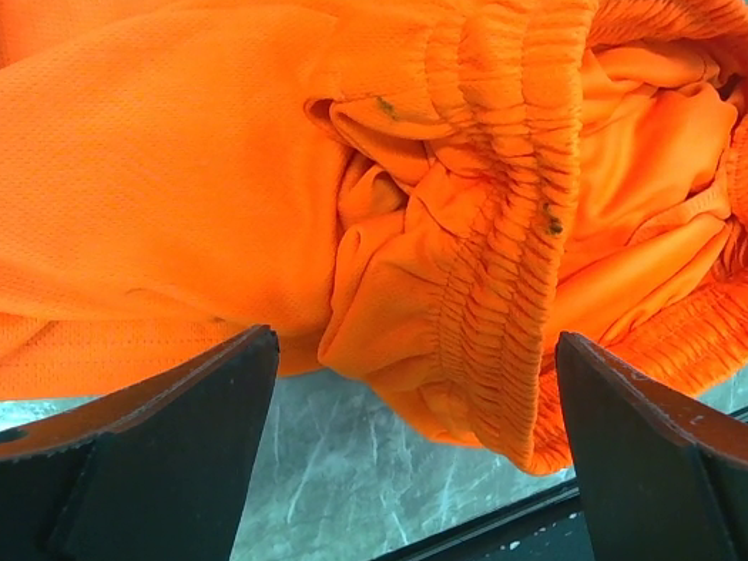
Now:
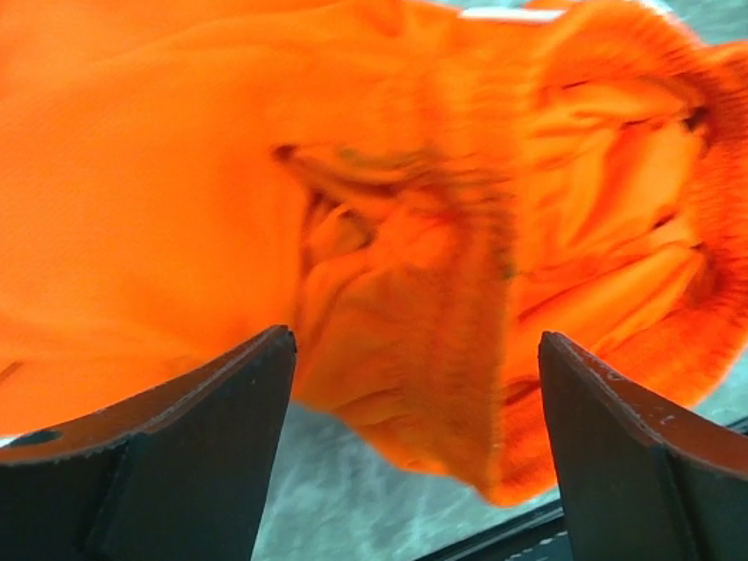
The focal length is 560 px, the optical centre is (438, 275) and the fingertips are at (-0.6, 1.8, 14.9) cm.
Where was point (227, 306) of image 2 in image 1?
[260, 267]
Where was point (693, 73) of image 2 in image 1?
[733, 34]
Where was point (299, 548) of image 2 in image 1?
[329, 517]
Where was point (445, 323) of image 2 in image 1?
[481, 286]
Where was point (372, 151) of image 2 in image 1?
[411, 104]
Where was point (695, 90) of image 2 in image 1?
[733, 55]
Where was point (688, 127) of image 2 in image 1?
[721, 96]
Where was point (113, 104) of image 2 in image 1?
[140, 61]
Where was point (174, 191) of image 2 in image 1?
[206, 148]
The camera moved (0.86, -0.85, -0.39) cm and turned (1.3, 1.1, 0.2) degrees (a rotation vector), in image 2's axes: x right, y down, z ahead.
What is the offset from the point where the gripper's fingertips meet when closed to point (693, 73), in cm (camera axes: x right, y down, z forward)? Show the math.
In image 1: (733, 34)
Lens distortion: small
With the camera's turn undone = (733, 34) rotated by (-1.3, -1.1, -0.2) degrees = (716, 50)
Disparity in x = 716 - 693 = 23 px
Pixels from centre = 716 - 438 = 278 px
Depth = (focal length × move right - pixels from centre × move ahead) / disparity = (560 × 0.86 - 278 × (-0.39)) / 23 = (481.6 - (-108.42)) / 23 = 590.02 / 23 = 25.7 cm
Right of the camera ≈ 11.8 cm
Down from the camera ≈ -9.4 cm
Offset = (right, down, depth) - fingertips = (11.8, -9.4, 25.7) - (-0.6, 1.8, 14.9) = (12.4, -11.2, 10.8) cm
Would the fingertips close on that exact spot? no
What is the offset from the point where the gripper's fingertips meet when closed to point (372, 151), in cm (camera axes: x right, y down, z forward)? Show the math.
In image 1: (411, 104)
Lens distortion: small
With the camera's turn undone = (411, 104) rotated by (-1.3, -1.1, -0.2) degrees = (400, 118)
Disparity in y = 118 - 151 = -33 px
Pixels from centre = 118 - 275 = -157 px
Depth = (focal length × move down - pixels from centre × move ahead) / disparity = (560 × (-0.85) - (-157) × (-0.39)) / (-33) = (-476 - 61.23) / (-33) = -537.23 / (-33) = 16.3 cm
Right of the camera = (x - centre x) × depth / focal length = (372 - 438) × 16.3 / 560 = -1.9 cm
Down from the camera = (y - centre y) × depth / focal length = (151 - 275) × 16.3 / 560 = -3.6 cm
Offset = (right, down, depth) - fingertips = (-1.9, -3.6, 16.3) - (-0.6, 1.8, 14.9) = (-1.3, -5.4, 1.4) cm
Would the fingertips close on that exact spot? no
